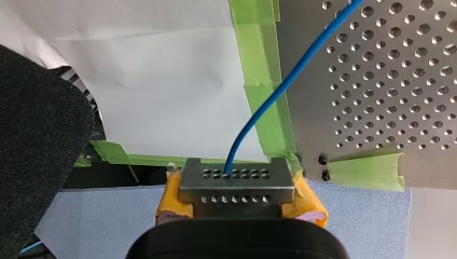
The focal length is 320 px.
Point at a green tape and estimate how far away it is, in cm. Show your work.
Location: (369, 173)
Endpoints: (331, 179), (396, 172)
Size in pixels = sqrt((396 - 331)**2 + (179 - 172)**2) = 65 px
Physical size ~ 7.2 cm
Distance = focal length * physical size / size in pixels = 320 * 7.2 / 65 = 35.4 cm
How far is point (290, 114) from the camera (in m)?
0.357
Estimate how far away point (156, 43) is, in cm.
35.2
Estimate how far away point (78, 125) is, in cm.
45.5
